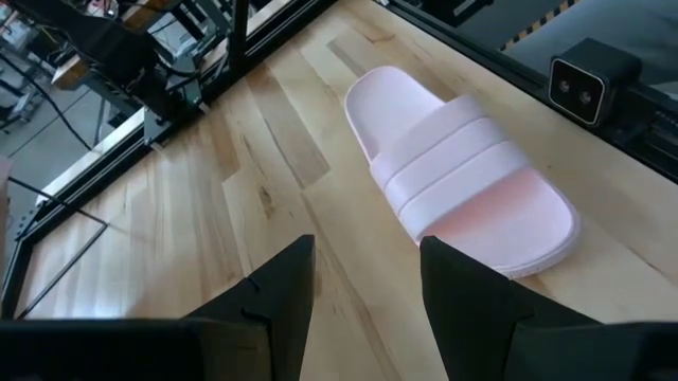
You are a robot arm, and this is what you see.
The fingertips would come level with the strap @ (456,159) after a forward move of 141 millimeters.
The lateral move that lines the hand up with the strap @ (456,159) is 71 millimeters to the right.
